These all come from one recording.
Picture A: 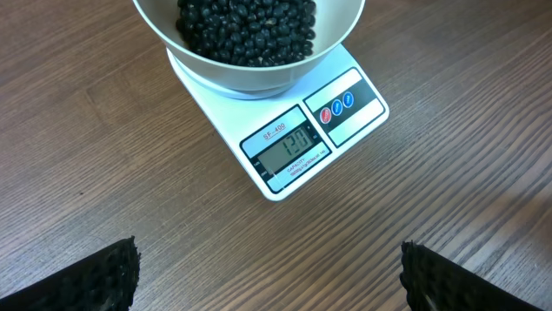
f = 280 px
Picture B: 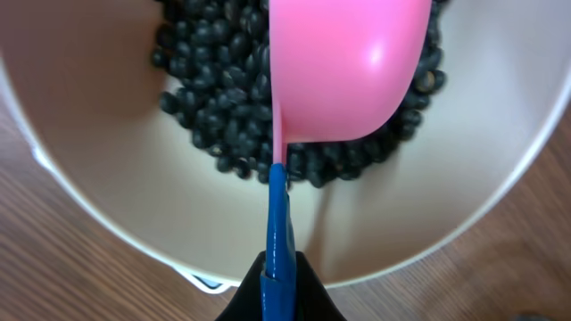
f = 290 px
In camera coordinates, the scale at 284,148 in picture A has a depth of 25.1 cm.
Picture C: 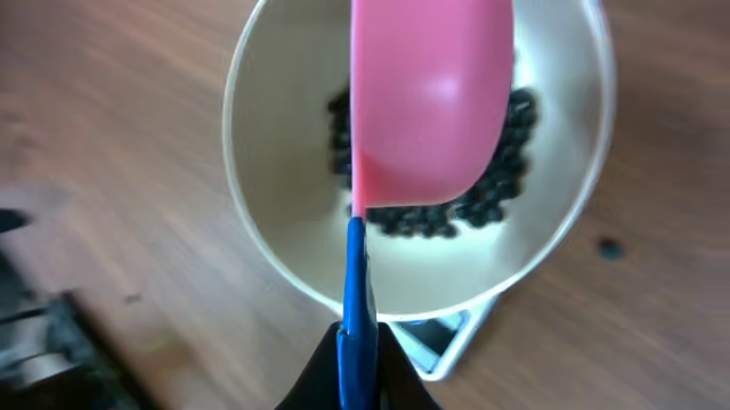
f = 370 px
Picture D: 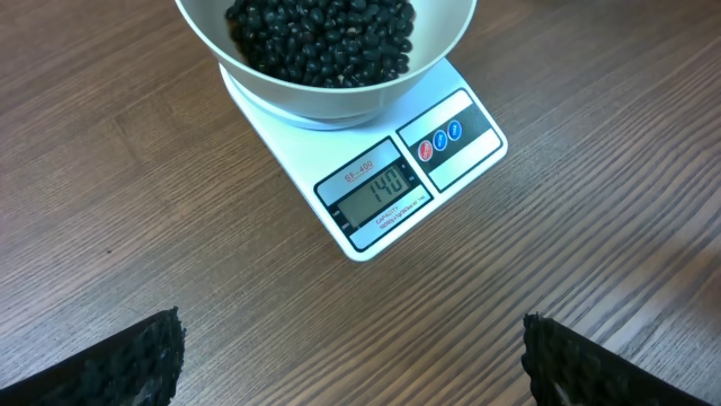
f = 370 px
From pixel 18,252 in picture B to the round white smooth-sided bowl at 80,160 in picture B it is 17.5 cm.
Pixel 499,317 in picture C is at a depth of 23.3 cm.
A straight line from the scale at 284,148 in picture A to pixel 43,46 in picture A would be 25.3 cm long.
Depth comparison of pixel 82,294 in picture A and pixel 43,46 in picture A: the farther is pixel 43,46 in picture A.
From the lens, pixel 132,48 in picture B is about 12.5 cm away.
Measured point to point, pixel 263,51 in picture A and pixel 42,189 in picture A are 22.2 cm apart.
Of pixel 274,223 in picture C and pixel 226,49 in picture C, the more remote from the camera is pixel 226,49 in picture C.
